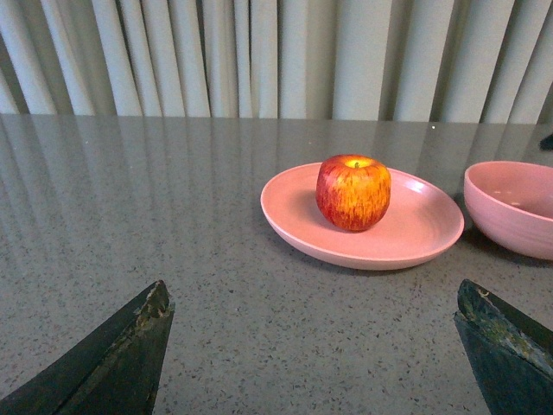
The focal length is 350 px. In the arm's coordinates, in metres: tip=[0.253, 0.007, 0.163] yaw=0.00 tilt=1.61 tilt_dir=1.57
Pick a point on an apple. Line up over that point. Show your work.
Apple: pixel (353, 192)
Going straight down, the gripper lands: below the picture
Offset right in the picture ≈ 0.061 m
Offset up in the picture ≈ 0.192 m
Picture right, in the arm's axes = (cos(yaw), sin(yaw)) = (cos(0.00), sin(0.00)) = (1.000, 0.000)
Picture up, in the arm's axes = (-sin(yaw), cos(yaw)) = (0.000, 1.000)
Move = offset right · picture right + offset up · picture up = 0.061 · (1.000, 0.000) + 0.192 · (0.000, 1.000) = (0.061, 0.192) m
New position = tip + move = (0.253, 0.007) + (0.061, 0.192) = (0.314, 0.199) m
Length of the move = √(0.061² + 0.192²) = 0.201 m
Lined up before the move (within 0.02 m)? 0.201 ≥ 0.02, so no
